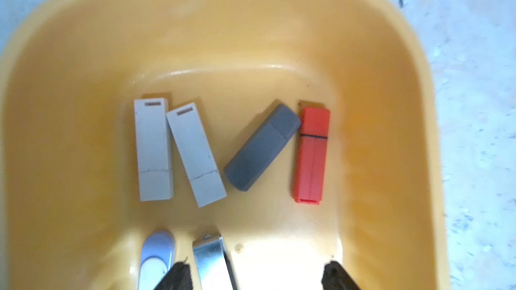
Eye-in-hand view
Query: I need the length of the red drive. Use centimetres. Just the number.
Result: 5.4
Query: the red drive how wide
Use centimetres. Just the number.
Result: 1.7
Query: How much distance separates the camera from the red drive, in centimetres? Just the number.
Result: 14.5
